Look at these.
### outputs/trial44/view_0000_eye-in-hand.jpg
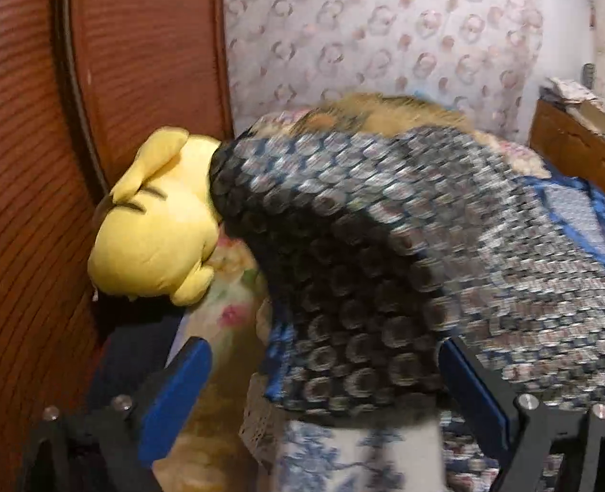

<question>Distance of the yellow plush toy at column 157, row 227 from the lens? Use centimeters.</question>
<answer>approx. 43 centimeters</answer>
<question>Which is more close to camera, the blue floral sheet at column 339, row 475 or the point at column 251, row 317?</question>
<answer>the blue floral sheet at column 339, row 475</answer>
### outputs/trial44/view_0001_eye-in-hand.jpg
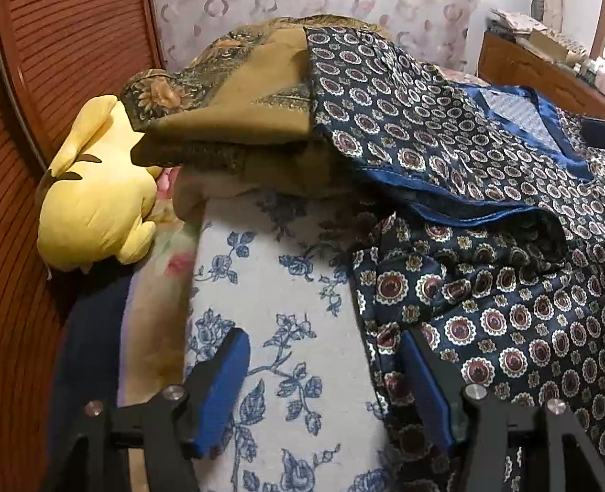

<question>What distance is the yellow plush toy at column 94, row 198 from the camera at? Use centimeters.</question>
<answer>approx. 36 centimeters</answer>
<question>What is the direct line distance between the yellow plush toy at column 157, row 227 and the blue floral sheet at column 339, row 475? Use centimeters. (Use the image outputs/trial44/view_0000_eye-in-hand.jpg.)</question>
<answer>approx. 43 centimeters</answer>
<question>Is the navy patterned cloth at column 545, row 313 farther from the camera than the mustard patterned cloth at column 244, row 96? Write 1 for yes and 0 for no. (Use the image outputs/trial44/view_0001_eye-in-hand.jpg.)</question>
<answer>0</answer>
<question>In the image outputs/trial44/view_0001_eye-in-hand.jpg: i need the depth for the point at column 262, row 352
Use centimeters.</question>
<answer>approx. 12 centimeters</answer>
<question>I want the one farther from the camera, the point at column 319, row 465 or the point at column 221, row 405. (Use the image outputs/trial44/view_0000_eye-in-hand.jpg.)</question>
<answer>the point at column 221, row 405</answer>
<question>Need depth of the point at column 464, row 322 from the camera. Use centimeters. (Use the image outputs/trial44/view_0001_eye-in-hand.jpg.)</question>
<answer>approx. 12 centimeters</answer>
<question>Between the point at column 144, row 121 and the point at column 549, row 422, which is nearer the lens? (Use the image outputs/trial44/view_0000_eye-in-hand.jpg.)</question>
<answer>the point at column 549, row 422</answer>
